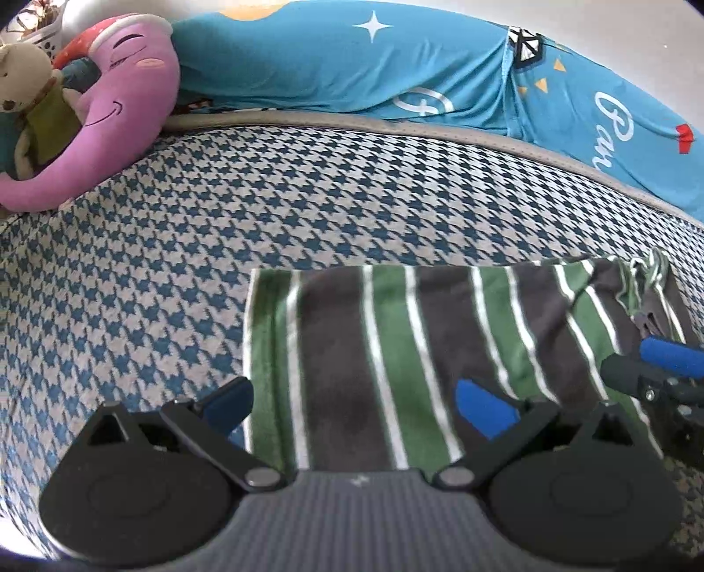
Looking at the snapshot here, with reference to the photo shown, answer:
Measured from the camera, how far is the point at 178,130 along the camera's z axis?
1.186 feet

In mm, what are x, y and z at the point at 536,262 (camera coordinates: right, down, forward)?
(140, -33, 233)

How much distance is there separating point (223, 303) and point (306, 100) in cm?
32.1

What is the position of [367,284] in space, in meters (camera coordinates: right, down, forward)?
(0.005, -0.013, 0.212)

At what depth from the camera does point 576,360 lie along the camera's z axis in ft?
0.625

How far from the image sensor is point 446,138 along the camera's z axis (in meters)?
0.364

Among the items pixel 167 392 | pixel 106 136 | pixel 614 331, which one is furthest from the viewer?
pixel 106 136

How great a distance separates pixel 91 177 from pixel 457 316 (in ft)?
1.288

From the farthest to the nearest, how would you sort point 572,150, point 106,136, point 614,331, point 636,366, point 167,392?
1. point 572,150
2. point 106,136
3. point 614,331
4. point 167,392
5. point 636,366

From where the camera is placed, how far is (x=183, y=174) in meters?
0.300

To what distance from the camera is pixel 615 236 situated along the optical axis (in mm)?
281

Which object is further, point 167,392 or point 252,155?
point 252,155

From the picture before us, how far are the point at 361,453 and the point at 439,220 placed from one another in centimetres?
19.9

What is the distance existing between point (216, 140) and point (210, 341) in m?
0.268

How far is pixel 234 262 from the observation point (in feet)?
0.768

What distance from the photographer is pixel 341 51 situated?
0.333 m

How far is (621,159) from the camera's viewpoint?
34.1cm

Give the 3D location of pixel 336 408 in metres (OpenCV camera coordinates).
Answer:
(-0.012, 0.055, 0.168)

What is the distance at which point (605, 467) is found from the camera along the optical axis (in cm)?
5.0

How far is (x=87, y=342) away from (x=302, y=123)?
13.48 inches

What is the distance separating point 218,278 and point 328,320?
0.302ft

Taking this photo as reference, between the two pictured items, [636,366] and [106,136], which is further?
[106,136]

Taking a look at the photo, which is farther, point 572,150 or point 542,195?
point 572,150
